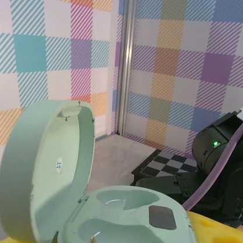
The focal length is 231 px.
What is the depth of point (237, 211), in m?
0.232
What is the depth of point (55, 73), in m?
0.655
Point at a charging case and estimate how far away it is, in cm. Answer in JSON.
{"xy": [124, 240], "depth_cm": 6.7}
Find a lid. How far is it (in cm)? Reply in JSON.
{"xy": [46, 170], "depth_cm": 7.8}
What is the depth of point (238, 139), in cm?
21.6
